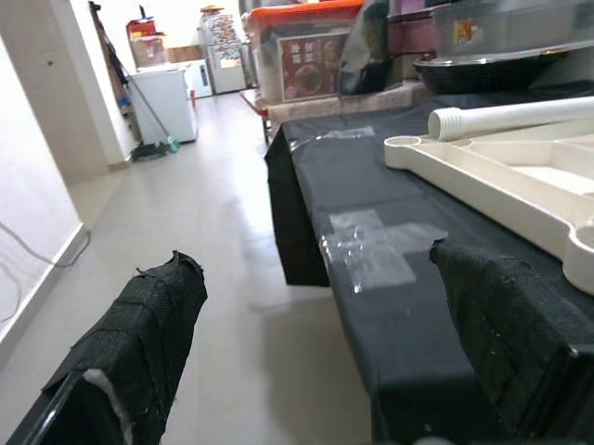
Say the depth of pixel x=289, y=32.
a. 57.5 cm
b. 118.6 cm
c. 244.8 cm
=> b
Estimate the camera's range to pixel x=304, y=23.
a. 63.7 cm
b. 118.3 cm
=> b
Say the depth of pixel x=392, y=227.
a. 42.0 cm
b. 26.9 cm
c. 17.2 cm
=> a
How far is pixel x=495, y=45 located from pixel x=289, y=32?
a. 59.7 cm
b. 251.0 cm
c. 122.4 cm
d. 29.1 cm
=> a
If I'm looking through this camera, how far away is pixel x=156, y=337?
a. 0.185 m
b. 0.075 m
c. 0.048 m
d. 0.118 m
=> b
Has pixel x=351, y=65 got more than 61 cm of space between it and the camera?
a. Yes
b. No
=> a
